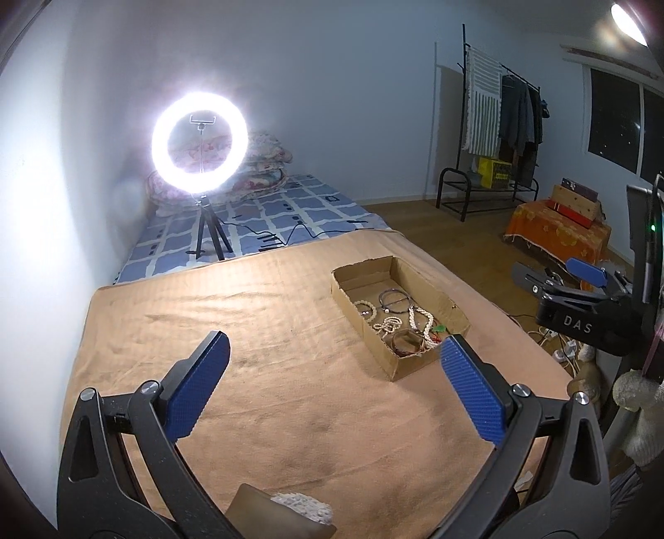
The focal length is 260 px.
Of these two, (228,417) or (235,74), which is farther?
(235,74)

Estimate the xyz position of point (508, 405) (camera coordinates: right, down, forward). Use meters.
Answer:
(0.058, 0.047, 0.059)

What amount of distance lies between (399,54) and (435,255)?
161.1 cm

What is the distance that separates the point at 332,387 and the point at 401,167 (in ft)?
6.732

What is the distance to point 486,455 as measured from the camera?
0.782 ft

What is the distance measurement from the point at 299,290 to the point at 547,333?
1.045 meters

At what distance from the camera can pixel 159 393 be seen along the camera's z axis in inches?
2.51

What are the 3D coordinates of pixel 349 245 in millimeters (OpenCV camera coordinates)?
(49, -49, 761)

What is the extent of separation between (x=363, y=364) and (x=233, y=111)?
67.2 centimetres

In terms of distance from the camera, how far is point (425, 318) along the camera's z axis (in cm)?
48.9

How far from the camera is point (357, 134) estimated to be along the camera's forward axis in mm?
1753

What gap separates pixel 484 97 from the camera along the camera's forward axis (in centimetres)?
150.2

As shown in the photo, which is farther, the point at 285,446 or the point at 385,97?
the point at 385,97

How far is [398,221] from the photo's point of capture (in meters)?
1.828

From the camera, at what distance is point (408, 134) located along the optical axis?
1902 millimetres

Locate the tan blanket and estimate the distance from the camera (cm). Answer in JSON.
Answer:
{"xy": [208, 311], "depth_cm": 50.4}

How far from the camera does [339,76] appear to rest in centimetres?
146.0

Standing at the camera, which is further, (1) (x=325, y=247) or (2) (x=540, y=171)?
(2) (x=540, y=171)
